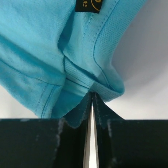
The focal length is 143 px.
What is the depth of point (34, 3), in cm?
11.0
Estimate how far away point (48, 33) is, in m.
0.122
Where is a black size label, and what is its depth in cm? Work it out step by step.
Pixel: (90, 2)
Opposite edges: (76, 1), (102, 3)
Size in the image = √((102 − 76)² + (3 − 1)²) = 26 px
Actual size ≈ 1.8 cm
Depth = focal length × actual size / size in the image = 143 × 1.8 / 26 = 9.9 cm
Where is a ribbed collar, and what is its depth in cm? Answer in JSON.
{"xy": [105, 48], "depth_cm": 11.6}
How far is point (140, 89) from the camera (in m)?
0.139
